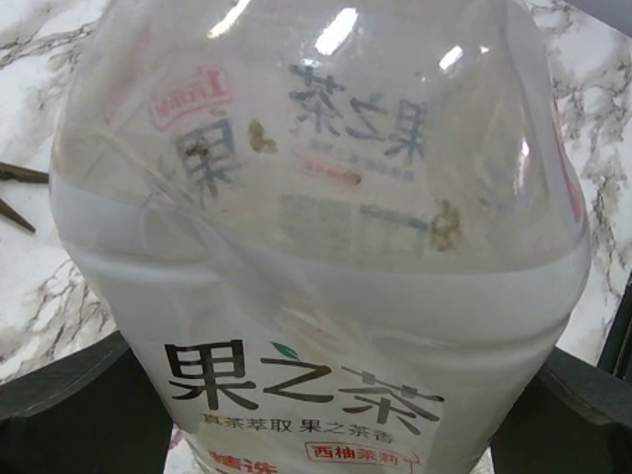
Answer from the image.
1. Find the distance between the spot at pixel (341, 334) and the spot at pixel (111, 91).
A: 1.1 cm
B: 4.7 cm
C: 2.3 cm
B
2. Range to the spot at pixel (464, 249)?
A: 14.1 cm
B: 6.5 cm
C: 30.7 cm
B
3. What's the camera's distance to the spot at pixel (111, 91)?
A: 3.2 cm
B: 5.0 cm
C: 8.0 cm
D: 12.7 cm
C
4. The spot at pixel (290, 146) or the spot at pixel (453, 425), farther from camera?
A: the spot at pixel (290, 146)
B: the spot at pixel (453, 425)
B
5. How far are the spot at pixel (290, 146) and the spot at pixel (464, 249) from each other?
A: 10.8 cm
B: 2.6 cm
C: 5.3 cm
B
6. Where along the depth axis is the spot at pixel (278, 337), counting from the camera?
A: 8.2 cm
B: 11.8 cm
A
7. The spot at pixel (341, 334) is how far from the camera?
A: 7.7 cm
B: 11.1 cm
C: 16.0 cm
A
